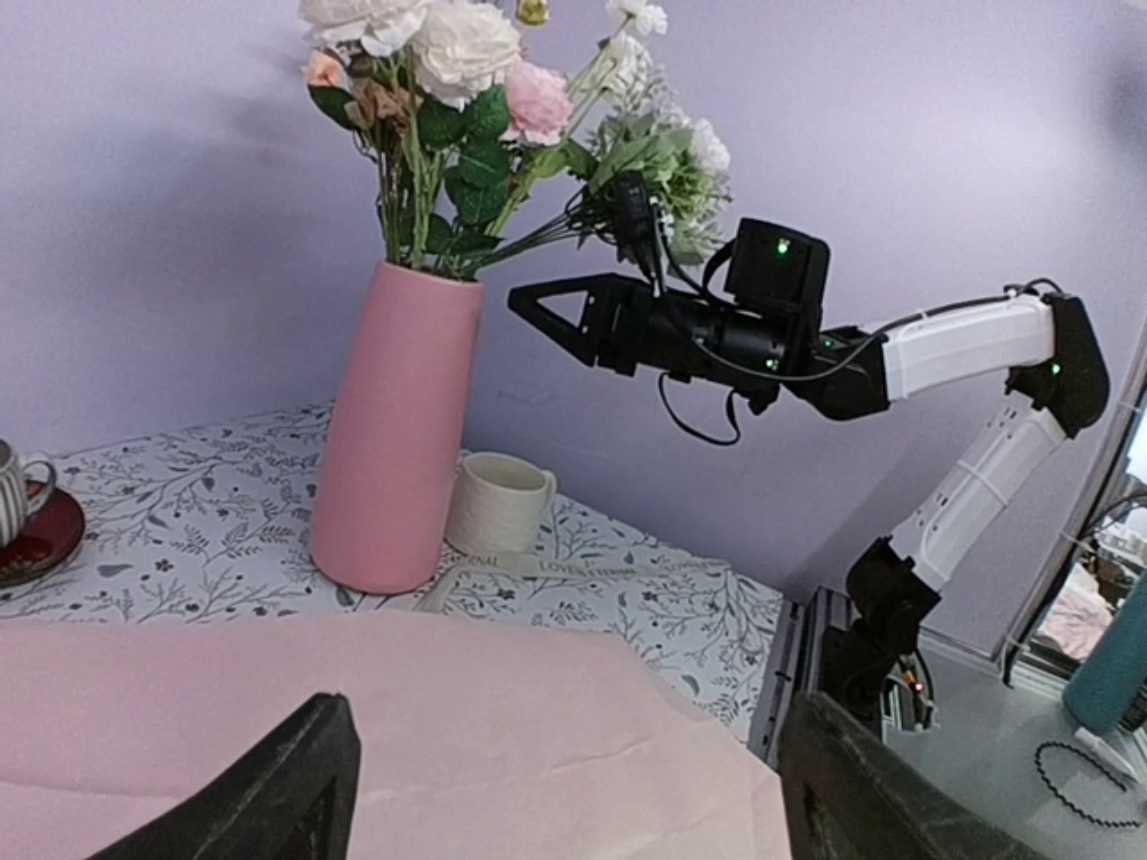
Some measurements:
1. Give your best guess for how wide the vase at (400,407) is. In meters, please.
0.104 m
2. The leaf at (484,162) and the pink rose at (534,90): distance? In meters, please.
0.060 m
